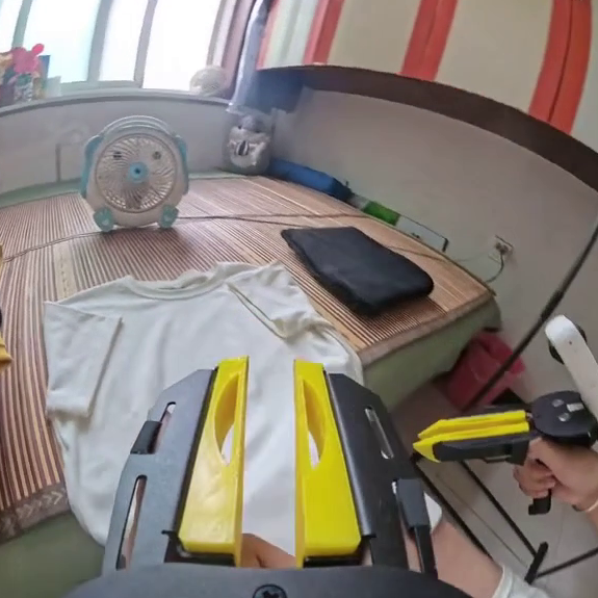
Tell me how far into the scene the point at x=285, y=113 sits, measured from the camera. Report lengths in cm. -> 190.7
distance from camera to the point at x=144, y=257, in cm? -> 62.6
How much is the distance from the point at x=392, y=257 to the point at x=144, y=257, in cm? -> 65.5
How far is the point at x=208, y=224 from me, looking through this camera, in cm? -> 88.0
